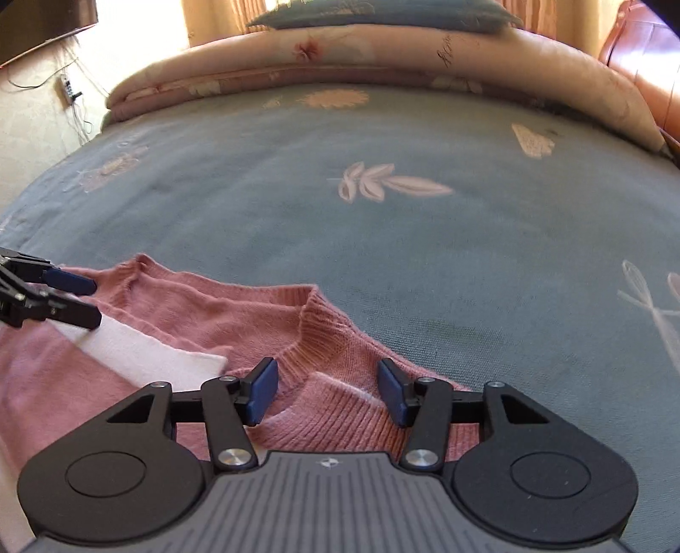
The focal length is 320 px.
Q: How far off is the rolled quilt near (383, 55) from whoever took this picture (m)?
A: 0.550 m
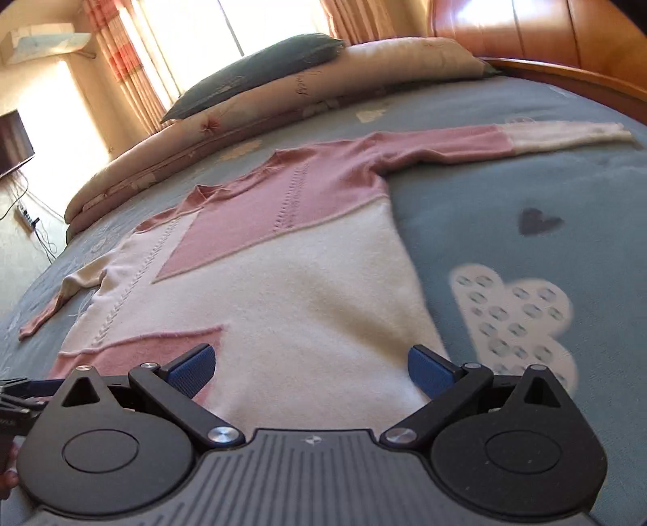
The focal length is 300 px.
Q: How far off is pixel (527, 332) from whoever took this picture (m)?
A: 0.132 m
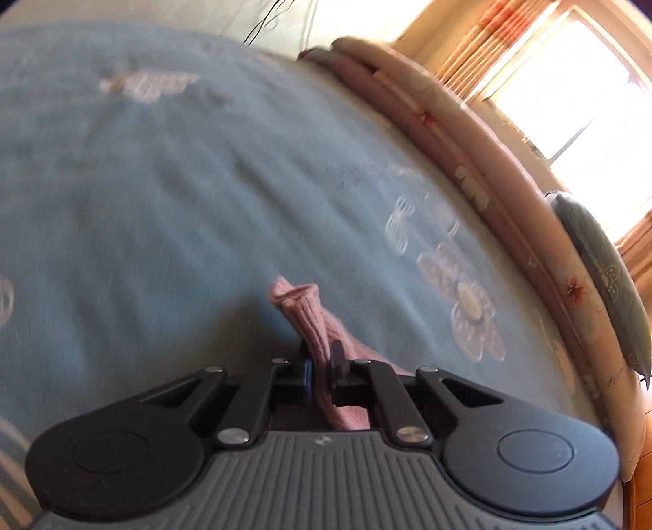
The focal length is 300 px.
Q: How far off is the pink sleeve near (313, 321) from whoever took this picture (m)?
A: 0.131 m
